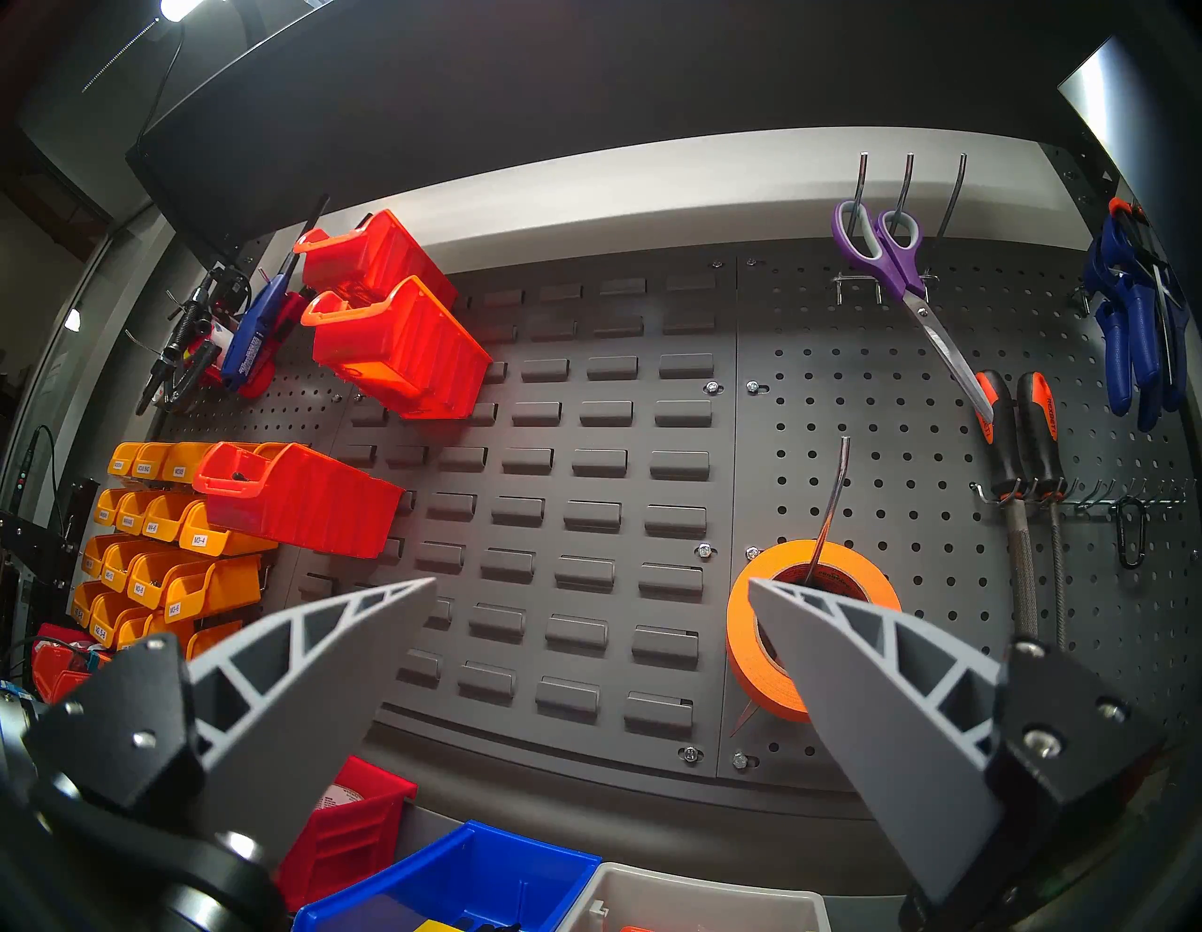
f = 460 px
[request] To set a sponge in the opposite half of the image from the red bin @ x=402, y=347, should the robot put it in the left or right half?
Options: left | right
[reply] right
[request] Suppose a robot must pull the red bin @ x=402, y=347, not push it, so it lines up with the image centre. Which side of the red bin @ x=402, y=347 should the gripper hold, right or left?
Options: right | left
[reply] right
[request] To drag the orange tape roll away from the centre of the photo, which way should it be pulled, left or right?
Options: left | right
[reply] right
